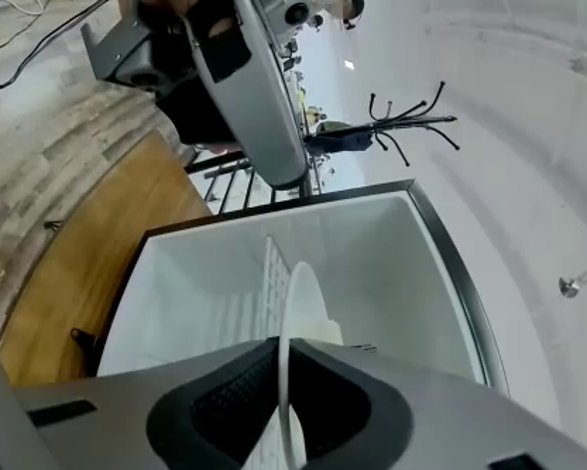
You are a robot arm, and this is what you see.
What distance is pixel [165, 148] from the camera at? It's 546 millimetres away.
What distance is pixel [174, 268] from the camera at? It's 406 millimetres away.
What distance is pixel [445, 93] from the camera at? It's 3117 millimetres away.
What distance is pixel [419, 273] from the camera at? It's 261 millimetres away.
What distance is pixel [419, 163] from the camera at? It's 4089 millimetres away.
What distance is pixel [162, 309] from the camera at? It's 362 millimetres away.
